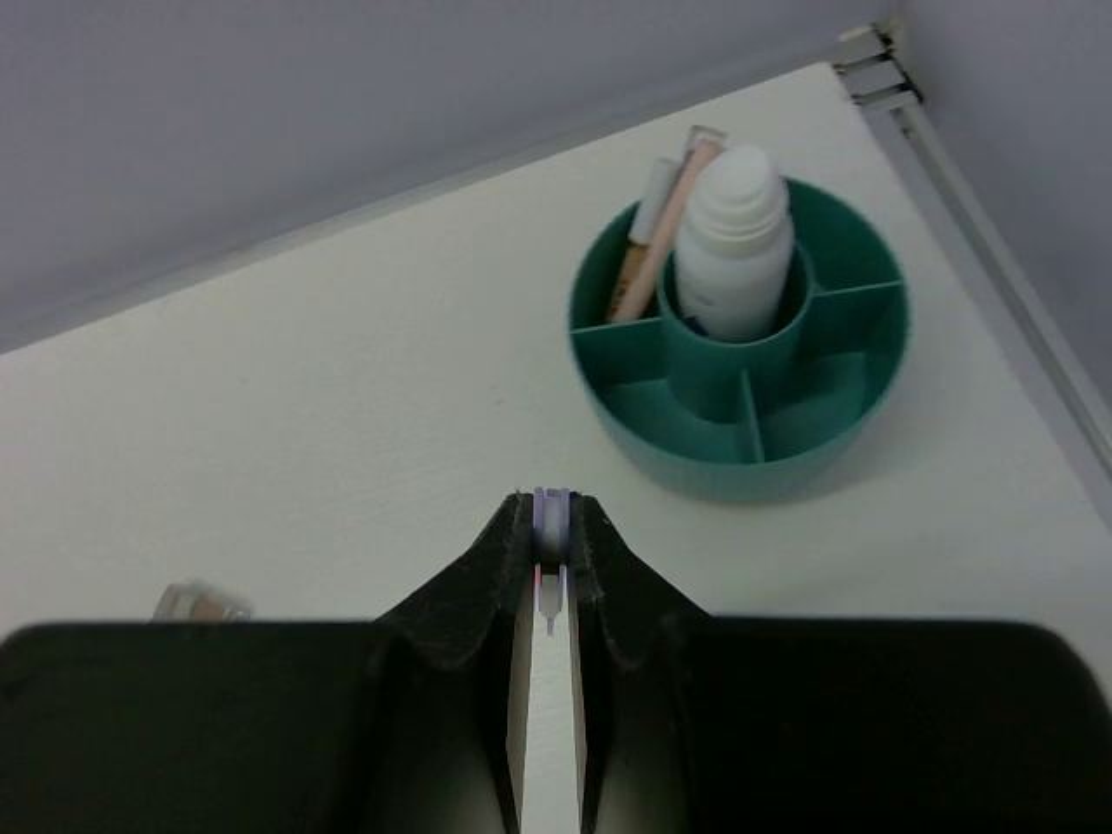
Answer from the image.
Operator: Does the white bottle have a width smaller than 3.9 inches? Answer yes or no.
Robot: yes
Operator: To end up at the teal round compartmented tub at 727,421, does the white bottle have to move farther from the camera or closer to it?
Robot: farther
Operator: Down or up: in the picture, where is the white bottle compared with the teal round compartmented tub at 727,421?
Robot: up
